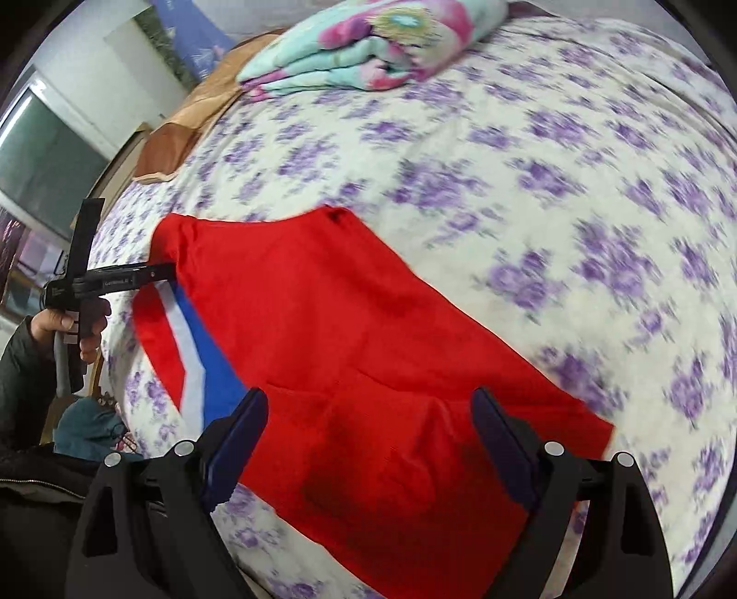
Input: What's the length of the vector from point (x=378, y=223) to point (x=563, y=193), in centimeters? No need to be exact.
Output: 16
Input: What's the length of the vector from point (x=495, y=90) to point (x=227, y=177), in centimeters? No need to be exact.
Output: 37
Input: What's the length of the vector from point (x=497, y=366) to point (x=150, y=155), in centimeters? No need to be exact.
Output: 84
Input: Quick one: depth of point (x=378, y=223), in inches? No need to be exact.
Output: 9
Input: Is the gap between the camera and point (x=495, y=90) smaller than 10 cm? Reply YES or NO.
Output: NO
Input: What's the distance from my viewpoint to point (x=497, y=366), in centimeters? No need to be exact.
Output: 14
